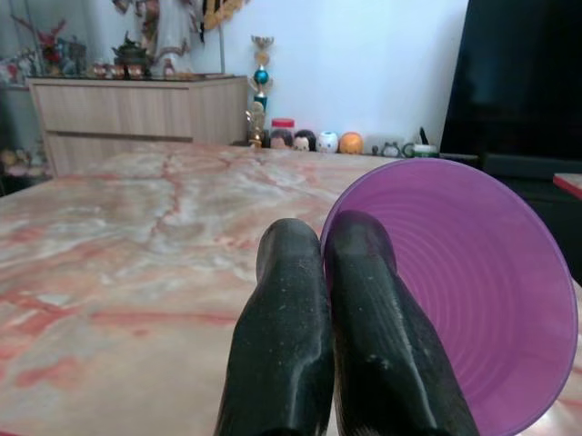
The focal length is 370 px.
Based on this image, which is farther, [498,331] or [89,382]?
[89,382]

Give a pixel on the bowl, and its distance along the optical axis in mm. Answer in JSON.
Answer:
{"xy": [465, 290], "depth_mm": 124}

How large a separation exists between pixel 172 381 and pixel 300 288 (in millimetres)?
256

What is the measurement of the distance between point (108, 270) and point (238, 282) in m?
0.15

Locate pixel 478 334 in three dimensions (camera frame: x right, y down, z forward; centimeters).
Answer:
(5.7, 3.7, 11.5)

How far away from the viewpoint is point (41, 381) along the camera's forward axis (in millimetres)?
270

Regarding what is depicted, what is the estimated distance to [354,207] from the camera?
11.8 cm

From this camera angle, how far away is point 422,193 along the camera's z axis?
0.12 meters

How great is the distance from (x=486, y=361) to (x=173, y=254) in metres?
0.40

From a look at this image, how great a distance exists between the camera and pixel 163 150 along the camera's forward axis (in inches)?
36.53

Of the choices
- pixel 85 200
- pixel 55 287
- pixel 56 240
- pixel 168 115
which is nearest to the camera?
pixel 55 287

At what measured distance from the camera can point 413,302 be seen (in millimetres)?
68

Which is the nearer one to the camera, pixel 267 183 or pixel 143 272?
pixel 143 272

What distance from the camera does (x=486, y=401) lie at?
0.324 ft

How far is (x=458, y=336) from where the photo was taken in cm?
12.0

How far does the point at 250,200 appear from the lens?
633 mm

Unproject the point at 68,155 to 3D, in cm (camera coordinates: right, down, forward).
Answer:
(-75.3, -20.6, 120.8)

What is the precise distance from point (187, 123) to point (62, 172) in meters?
0.51
